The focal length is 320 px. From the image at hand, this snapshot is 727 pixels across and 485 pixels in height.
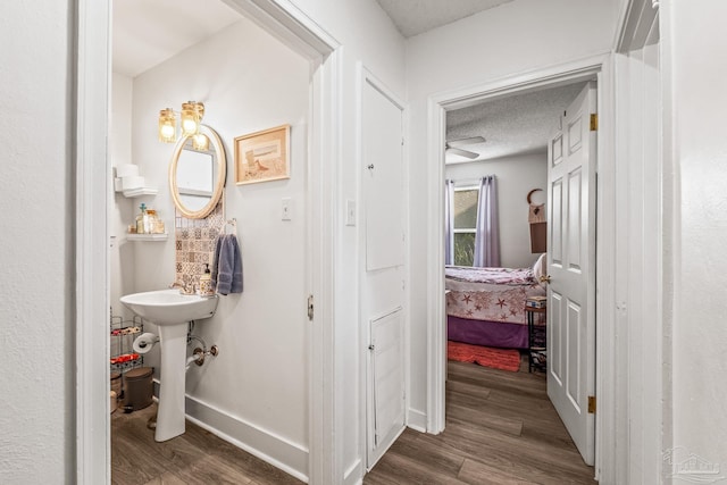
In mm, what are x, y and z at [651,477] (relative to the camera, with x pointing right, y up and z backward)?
(1251, -1022, -1375)

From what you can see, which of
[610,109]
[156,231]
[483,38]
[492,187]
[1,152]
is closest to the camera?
[1,152]

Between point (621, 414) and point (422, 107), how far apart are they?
201 cm

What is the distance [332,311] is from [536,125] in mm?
3980

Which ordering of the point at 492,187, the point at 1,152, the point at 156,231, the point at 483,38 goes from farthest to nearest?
the point at 492,187 > the point at 156,231 > the point at 483,38 > the point at 1,152

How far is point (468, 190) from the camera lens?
249 inches

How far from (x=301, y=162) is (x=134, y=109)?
6.64ft

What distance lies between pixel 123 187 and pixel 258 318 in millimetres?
1696

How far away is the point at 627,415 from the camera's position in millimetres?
1508

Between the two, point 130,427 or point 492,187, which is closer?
point 130,427

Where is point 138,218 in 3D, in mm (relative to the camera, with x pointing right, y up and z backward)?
(-1787, 189, -2508)

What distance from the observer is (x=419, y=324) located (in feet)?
6.90

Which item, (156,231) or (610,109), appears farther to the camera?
(156,231)

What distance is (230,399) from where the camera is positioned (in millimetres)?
1991

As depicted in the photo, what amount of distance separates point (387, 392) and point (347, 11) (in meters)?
2.07

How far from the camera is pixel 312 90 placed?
1473 millimetres

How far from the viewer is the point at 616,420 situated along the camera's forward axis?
154 cm

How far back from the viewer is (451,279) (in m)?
3.85

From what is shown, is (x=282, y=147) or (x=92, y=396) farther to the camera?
(x=282, y=147)

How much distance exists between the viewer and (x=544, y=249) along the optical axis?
5.19m

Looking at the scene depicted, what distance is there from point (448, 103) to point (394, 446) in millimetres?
2153

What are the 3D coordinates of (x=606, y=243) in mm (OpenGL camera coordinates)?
(1226, -6, -1601)

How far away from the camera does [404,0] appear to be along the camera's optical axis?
1.81 metres
